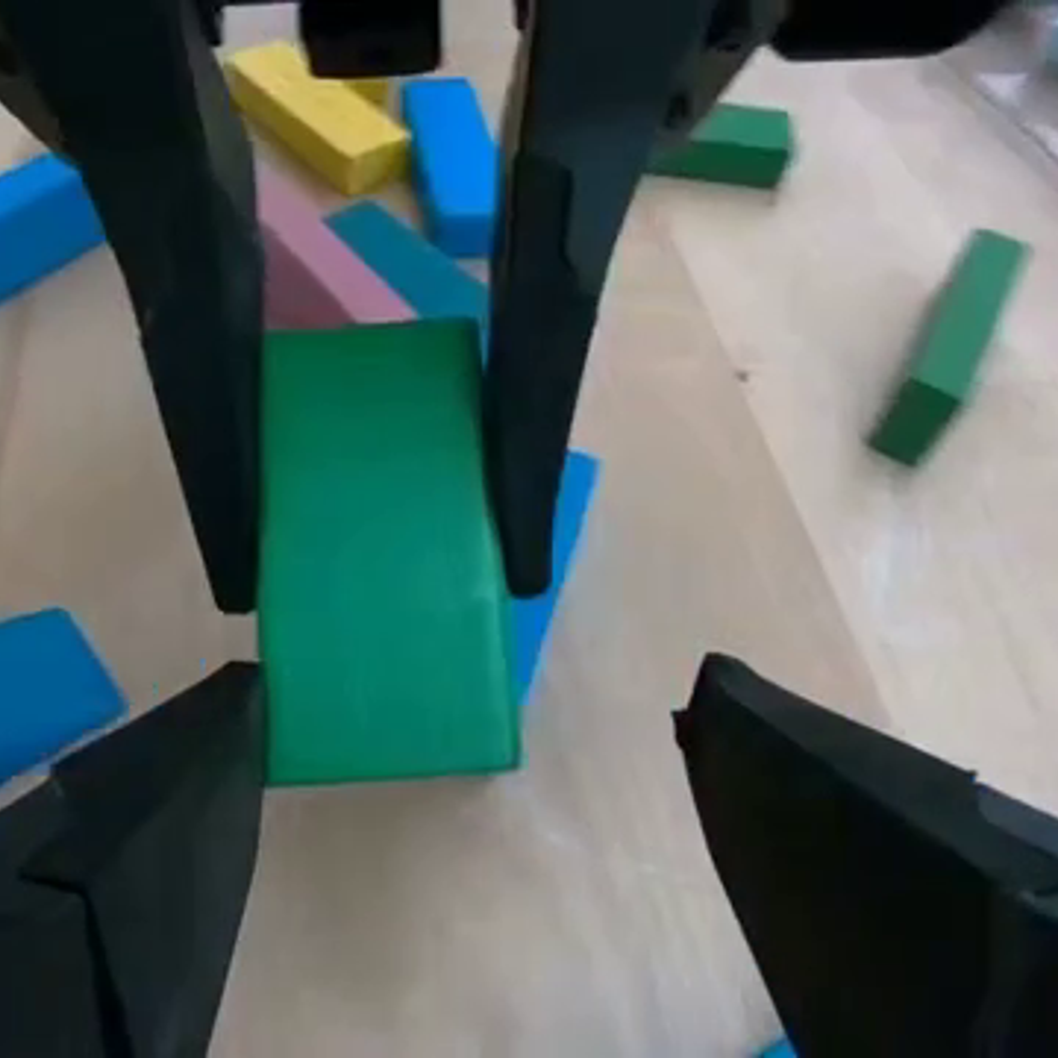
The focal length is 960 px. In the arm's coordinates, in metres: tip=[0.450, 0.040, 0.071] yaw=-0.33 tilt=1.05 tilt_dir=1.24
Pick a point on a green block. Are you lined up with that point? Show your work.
Green block: at (383, 642)
Going straight down, the gripper lands at: (481, 697)
Error right in the picture ≈ -0.011 m
Error up in the picture ≈ 0.005 m
Picture right, in the arm's axes = (cos(yaw), sin(yaw)) = (cos(-0.33), sin(-0.33)) = (0.946, -0.324)
Picture up, in the arm's axes = (-sin(yaw), cos(yaw)) = (0.324, 0.946)
Move = error right × picture right + error up × picture up = -0.011 × (0.946, -0.324) + 0.005 × (0.324, 0.946) = (-0.009, 0.008) m
Target = tip + move = (0.450, 0.040) + (-0.009, 0.008) = (0.441, 0.048) m
Distance to move = √((-0.009)² + 0.008²) = 0.012 m
Lined up (within 0.02 m)? 0.012 < 0.02, so yes
